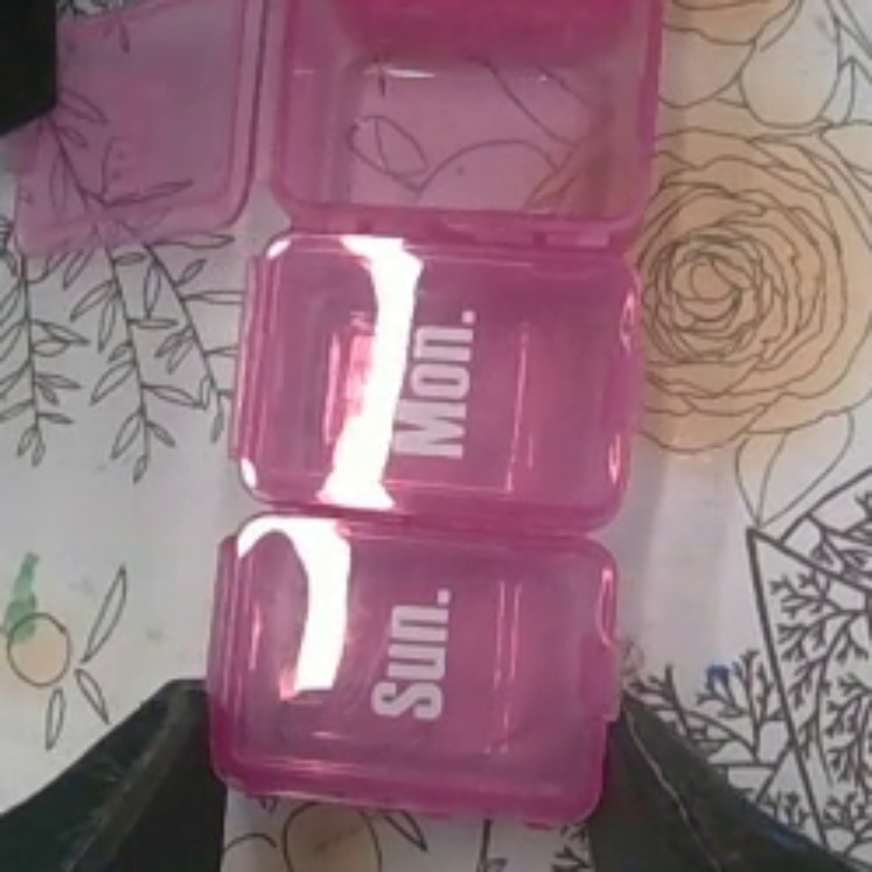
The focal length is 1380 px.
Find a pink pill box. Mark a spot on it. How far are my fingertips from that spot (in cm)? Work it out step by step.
Where the fingertips would meet: pixel (408, 722), depth ≈ 14.9 cm
Pink pill box: pixel (397, 663), depth ≈ 13.3 cm
Ahead = object depth − fingertip depth = 13.3 − 14.9 = -1.6 cm
Right of the fingertips ≈ -0.1 cm
Down from the fingertips ≈ -0.8 cm
Total distance = √(ahead² + right² + down²) = √((-1.6)² + (-0.1)² + (-0.8)²) = 1.8 cm
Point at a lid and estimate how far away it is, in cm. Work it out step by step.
Pixel: (141, 155)
Edges: (141, 5), (141, 236)
Size in pixels = 236 − 5 = 231 px
Physical size ≈ 2.8 cm
Depth = focal length × physical size ÷ size in pixels = 1380 × 2.8 ÷ 231 = 16.7 cm
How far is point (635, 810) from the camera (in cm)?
11.7
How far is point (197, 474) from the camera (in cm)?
16.0
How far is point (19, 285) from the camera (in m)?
0.164
